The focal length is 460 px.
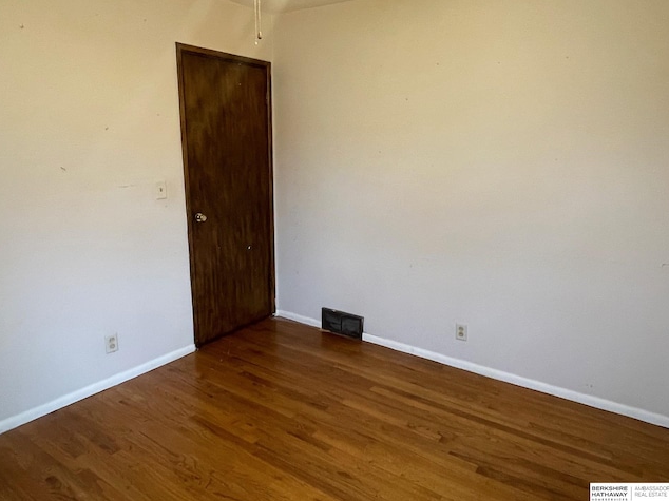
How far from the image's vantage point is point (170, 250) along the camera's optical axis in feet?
9.99

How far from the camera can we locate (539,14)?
2.42m

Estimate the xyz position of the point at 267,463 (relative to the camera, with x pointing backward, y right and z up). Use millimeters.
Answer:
(-2133, -309, -984)

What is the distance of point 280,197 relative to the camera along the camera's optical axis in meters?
3.75

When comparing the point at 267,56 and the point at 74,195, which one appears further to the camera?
the point at 267,56

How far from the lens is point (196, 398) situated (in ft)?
8.78

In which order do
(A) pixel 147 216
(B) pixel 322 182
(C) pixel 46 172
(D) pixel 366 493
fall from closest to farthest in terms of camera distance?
(D) pixel 366 493 → (C) pixel 46 172 → (A) pixel 147 216 → (B) pixel 322 182

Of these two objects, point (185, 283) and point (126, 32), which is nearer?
point (126, 32)

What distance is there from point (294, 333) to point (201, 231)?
1068 millimetres

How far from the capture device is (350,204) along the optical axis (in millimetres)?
3352

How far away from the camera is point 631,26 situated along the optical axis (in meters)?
2.21

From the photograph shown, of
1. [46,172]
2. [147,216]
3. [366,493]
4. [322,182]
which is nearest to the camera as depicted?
[366,493]

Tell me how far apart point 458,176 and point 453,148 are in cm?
18

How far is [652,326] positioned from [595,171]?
0.85 metres

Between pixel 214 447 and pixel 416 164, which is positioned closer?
pixel 214 447

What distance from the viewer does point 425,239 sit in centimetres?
304

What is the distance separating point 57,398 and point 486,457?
2.29 metres

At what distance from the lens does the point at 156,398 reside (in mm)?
2678

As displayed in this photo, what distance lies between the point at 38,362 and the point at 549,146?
2.97 metres

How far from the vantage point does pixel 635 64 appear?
2.23 meters

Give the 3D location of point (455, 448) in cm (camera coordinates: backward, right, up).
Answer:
(-224, 58, -96)

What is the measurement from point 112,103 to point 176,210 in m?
0.74

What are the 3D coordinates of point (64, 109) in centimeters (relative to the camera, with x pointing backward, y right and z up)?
(-240, -140, 73)
